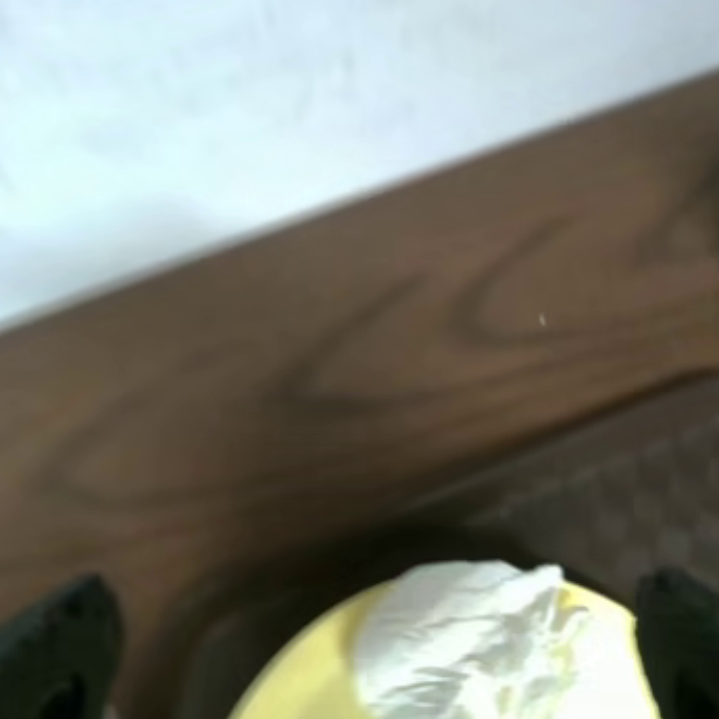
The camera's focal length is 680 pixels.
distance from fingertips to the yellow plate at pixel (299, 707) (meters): 0.161
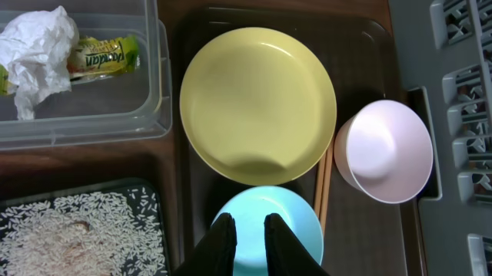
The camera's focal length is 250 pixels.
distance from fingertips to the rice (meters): 0.231
